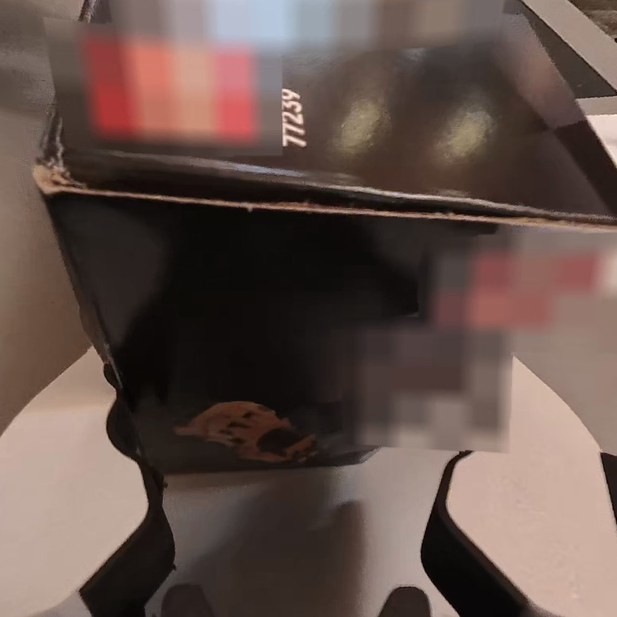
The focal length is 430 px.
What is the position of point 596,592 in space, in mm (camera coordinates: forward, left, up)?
(57, -41, -40)

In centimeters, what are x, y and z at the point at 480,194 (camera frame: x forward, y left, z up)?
(7.2, -2.7, 1.7)

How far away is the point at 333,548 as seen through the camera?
0.16 m

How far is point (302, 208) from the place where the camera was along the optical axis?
6.7cm

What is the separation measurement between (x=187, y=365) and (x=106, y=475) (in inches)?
1.15

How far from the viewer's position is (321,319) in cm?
8.7

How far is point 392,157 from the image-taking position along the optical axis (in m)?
0.07

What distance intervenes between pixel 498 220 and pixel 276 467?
129mm

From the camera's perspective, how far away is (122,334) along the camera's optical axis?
84 mm

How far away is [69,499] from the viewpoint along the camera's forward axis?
0.07 metres

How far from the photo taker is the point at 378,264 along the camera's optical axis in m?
0.08

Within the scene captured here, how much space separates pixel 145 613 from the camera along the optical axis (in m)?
0.14

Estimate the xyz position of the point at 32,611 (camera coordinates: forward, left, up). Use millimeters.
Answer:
(52, 38, -41)

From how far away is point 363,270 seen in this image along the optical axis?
0.255ft
